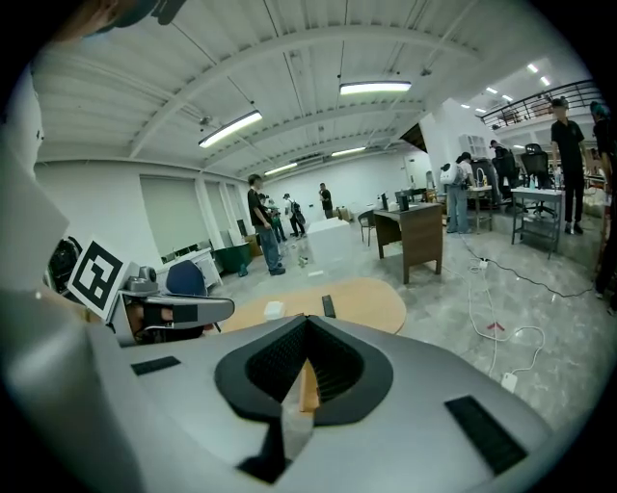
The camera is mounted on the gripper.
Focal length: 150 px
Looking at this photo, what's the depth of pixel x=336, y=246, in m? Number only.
2.450
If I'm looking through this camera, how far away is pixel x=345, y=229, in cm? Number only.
234.9
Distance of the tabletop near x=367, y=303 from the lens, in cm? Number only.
66.5
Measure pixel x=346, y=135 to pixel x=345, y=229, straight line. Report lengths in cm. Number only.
351.7
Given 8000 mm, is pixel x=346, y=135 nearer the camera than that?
yes
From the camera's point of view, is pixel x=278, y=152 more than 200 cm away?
yes
